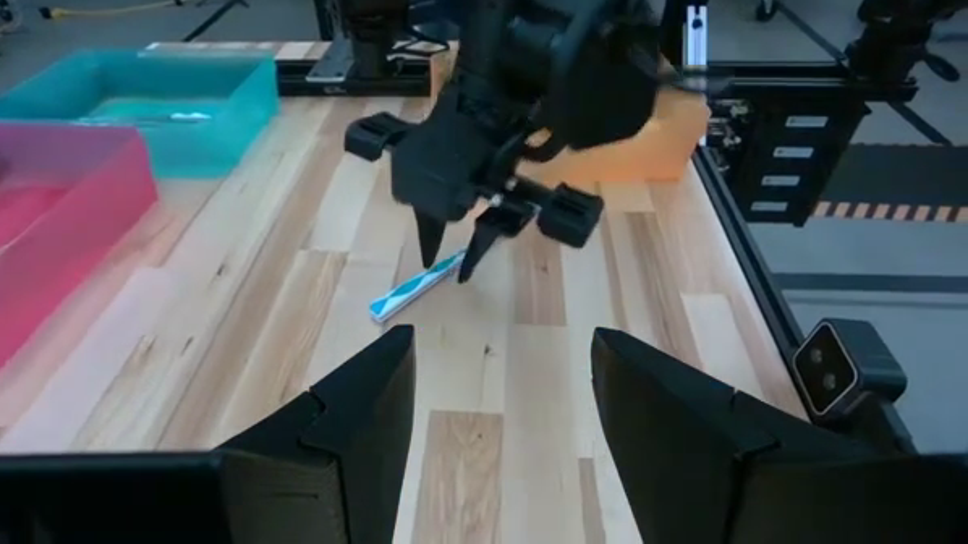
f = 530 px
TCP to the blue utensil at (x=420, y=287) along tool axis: 27.3 centimeters
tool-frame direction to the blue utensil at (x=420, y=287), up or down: down
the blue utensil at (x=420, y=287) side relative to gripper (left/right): left
